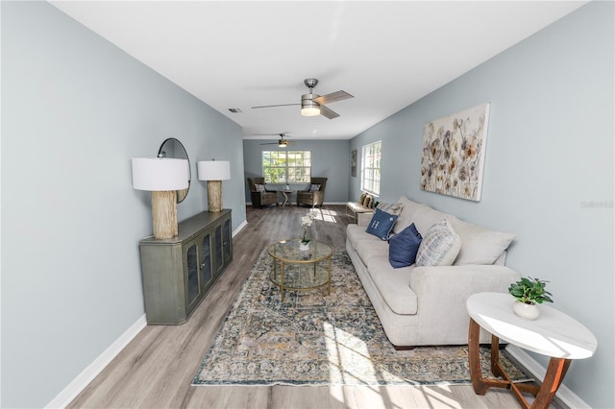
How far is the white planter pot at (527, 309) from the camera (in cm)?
140.8
